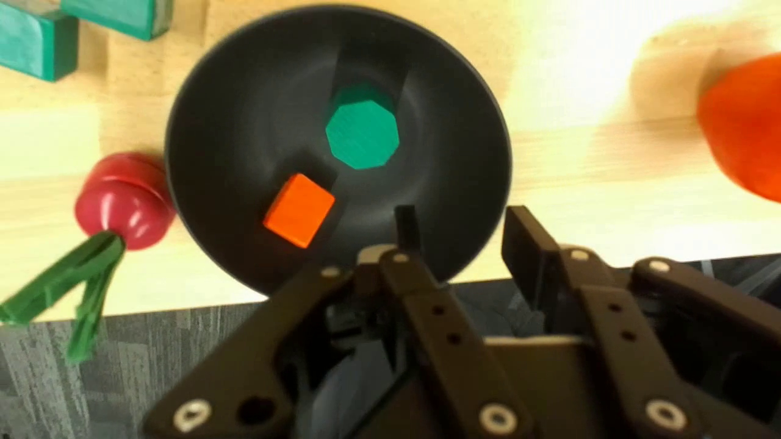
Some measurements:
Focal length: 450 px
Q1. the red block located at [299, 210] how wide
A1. Around 3cm, I'd say.

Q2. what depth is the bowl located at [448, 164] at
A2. I'd say 27cm.

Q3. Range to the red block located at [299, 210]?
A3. The red block located at [299, 210] sits about 27cm away.

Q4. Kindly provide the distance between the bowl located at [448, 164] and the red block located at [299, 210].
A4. Just about 9cm.

